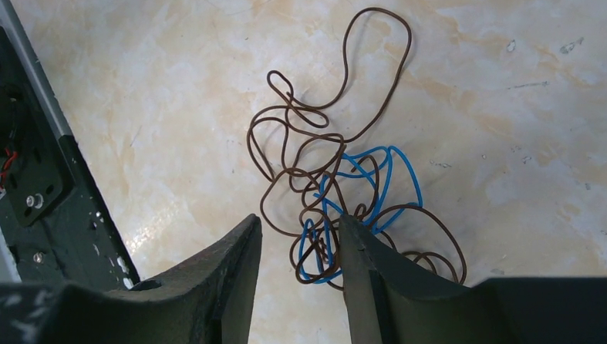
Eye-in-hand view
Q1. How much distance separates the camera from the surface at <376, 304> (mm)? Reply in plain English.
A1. Along the camera's viewing axis, the surface at <376, 304> is 72 mm out.

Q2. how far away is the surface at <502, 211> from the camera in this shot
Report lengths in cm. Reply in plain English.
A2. The surface at <502, 211> is at a depth of 16.7 cm.

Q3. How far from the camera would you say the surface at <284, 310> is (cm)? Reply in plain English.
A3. The range from the camera to the surface at <284, 310> is 21.3 cm.

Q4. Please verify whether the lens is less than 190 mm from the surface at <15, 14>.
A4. No.

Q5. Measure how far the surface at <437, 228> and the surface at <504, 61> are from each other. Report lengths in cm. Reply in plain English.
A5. The surface at <504, 61> lies at a distance from the surface at <437, 228> of about 9.3 cm.

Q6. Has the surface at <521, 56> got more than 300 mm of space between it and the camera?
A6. No.

